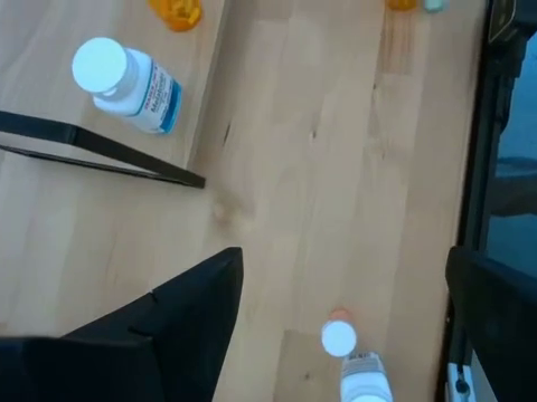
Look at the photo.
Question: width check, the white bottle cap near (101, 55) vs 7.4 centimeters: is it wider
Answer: No.

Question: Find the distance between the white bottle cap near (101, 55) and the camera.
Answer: 24.4 centimeters.

